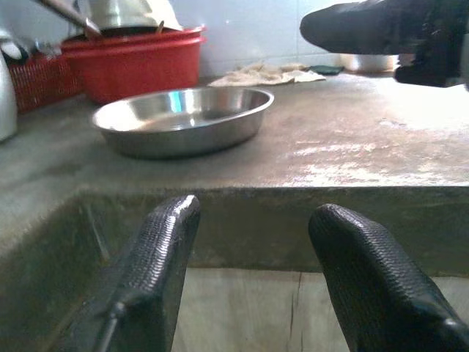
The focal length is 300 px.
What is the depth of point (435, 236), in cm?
19.2
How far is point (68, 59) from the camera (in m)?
0.472
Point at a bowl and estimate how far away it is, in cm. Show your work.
Location: (237, 116)
Endpoints: (101, 132), (262, 114)
Size in pixels = √((262 − 101)² + (132 − 114)²) = 162 px
Physical size ≈ 14.3 cm
Distance = focal length × physical size / size in pixels = 300 × 14.3 / 162 = 26.5 cm
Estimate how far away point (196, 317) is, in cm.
30.6
